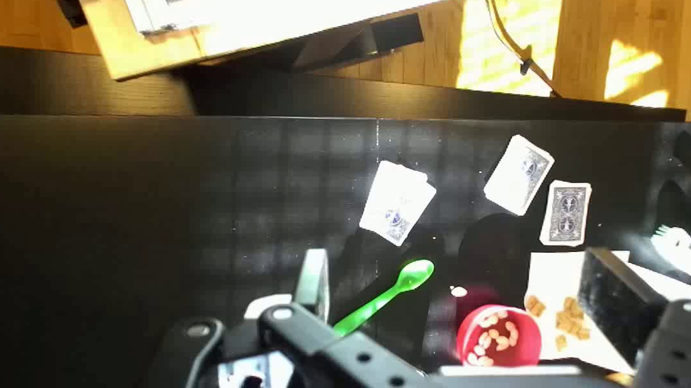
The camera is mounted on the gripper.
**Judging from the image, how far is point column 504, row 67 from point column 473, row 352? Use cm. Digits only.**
102.8

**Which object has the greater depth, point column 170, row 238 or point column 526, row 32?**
point column 526, row 32

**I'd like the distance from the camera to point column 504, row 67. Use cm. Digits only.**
142.4

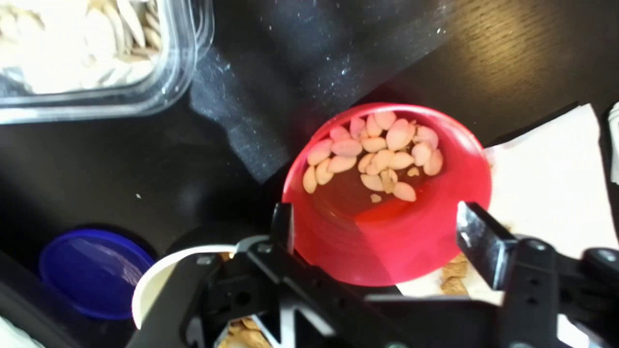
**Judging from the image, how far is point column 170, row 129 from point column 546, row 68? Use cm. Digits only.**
23.3

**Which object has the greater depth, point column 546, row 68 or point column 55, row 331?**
point column 55, row 331

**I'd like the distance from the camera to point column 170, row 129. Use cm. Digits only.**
22.7

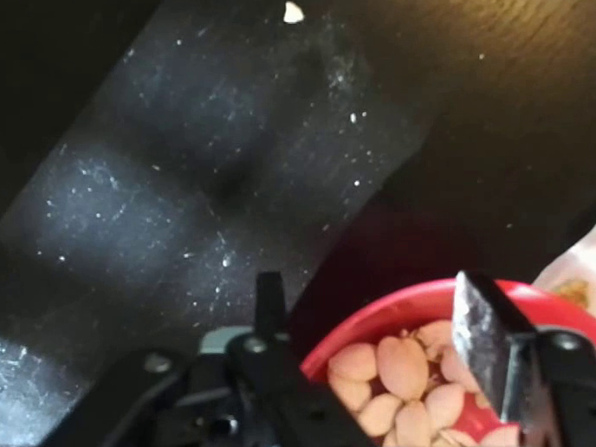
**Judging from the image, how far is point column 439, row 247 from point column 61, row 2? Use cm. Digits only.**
13.1

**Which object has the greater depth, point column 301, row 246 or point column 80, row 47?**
point column 301, row 246

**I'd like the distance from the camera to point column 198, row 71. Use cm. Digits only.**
17.5

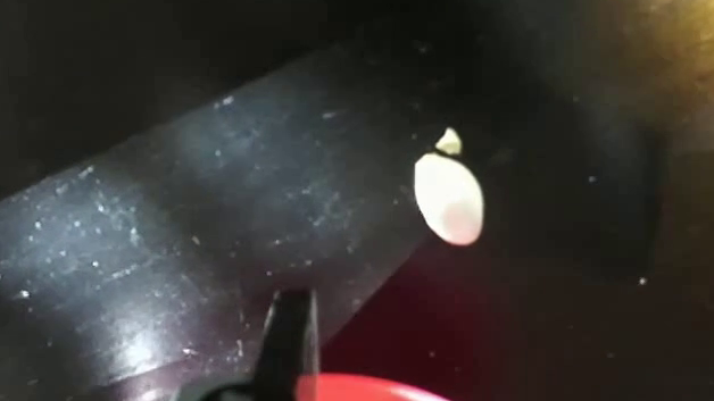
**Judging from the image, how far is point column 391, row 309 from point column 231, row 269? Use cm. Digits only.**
3.6

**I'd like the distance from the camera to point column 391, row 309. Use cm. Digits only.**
18.6

